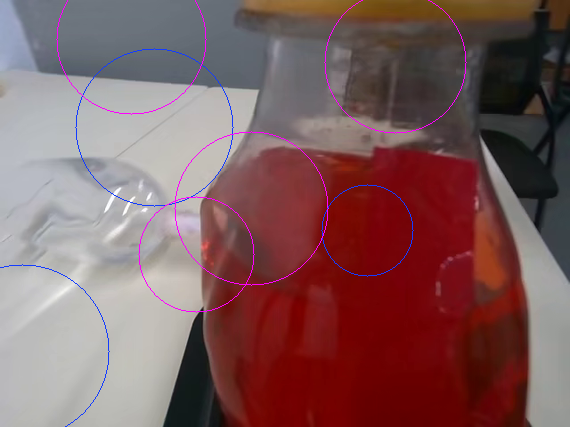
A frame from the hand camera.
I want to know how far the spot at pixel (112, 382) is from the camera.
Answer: 16.0 centimeters.
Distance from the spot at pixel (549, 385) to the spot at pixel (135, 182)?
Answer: 23.0 centimeters.
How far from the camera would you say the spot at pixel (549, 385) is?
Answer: 15.4 centimeters.
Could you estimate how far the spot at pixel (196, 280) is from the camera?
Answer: 20.7 centimeters.
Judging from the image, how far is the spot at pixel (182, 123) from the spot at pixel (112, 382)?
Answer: 31.1 centimeters.
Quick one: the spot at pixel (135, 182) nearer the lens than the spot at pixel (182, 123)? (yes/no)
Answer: Yes.
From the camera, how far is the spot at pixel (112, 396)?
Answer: 15.4 centimeters.
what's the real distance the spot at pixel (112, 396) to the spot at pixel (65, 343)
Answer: 4.2 centimeters.
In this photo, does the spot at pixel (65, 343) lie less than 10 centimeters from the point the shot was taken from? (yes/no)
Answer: No.
